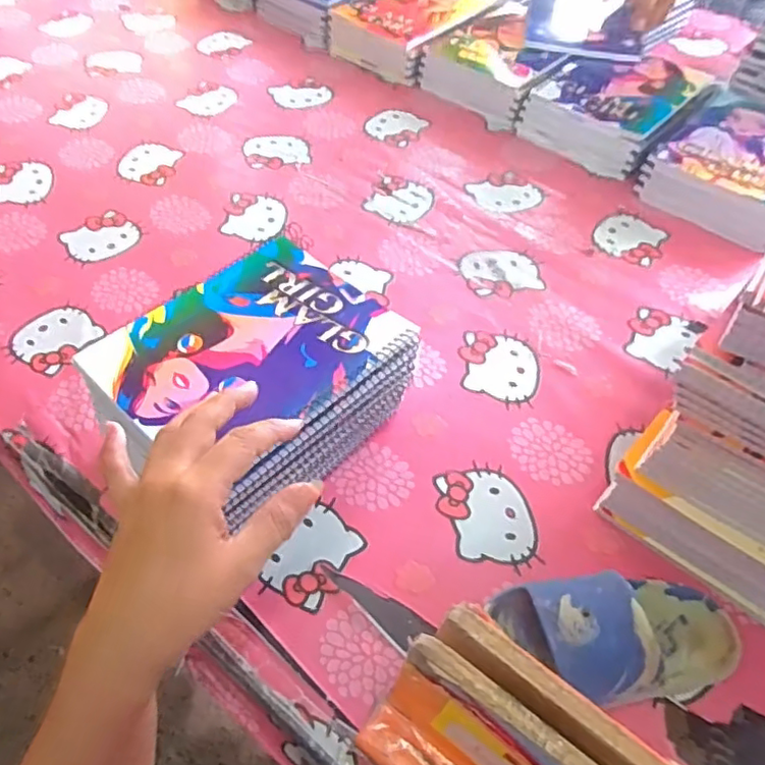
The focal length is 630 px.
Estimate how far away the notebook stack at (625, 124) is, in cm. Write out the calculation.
Endpoints: (530, 90), (708, 90)
True size ~ 22.3 cm
Apparent size = 708 - 530 = 178 px
Depth = focal length * true size / apparent size = 630 * 22.3 / 178 = 78.9 cm
